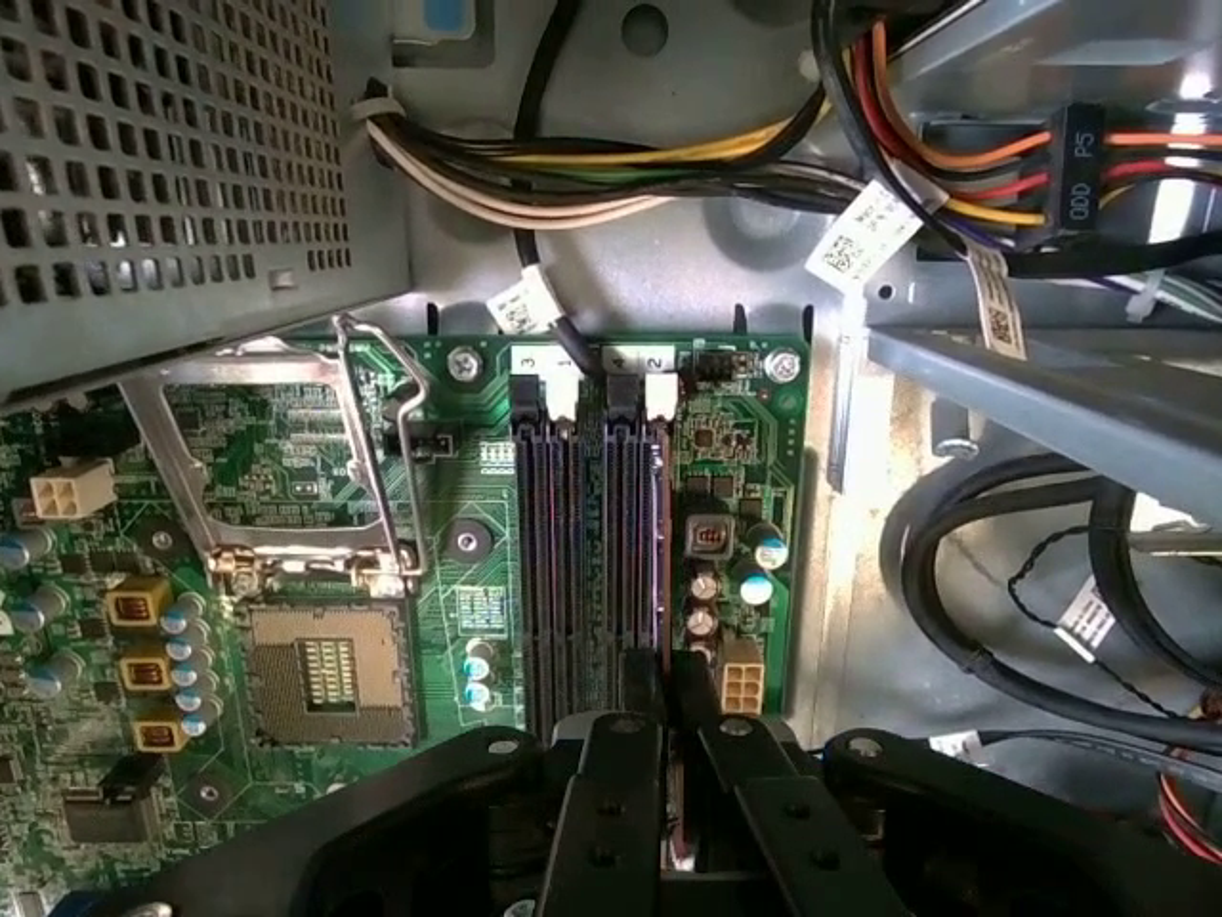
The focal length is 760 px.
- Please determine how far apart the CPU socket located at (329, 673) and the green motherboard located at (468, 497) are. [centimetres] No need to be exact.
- It's about 6 centimetres.
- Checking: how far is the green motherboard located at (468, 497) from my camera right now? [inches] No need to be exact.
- I'd say 7 inches.
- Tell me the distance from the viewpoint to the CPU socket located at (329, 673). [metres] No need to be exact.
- Looks like 0.19 metres.
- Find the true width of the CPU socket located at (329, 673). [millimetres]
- I'd put it at 41 millimetres.
